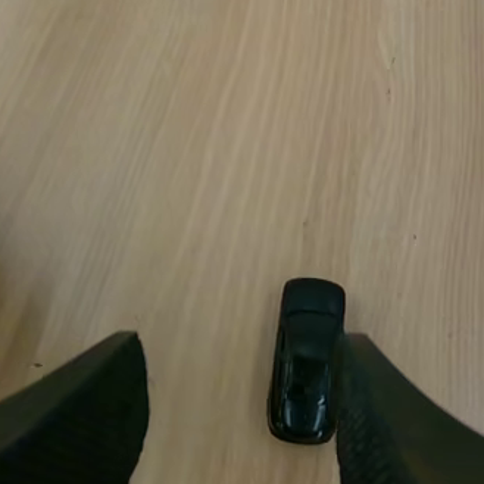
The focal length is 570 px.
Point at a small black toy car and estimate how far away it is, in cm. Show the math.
Location: (303, 393)
Edge pixels: (299, 443), (313, 279)
Apparent span = sqrt((313 - 299)**2 + (443 - 279)**2) = 165 px
Real span ~ 6.6 cm
Distance = focal length * real span / apparent span = 570 * 6.6 / 165 = 22.8 cm
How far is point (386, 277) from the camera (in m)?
0.264
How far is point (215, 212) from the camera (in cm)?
27.4
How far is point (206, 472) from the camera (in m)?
0.222
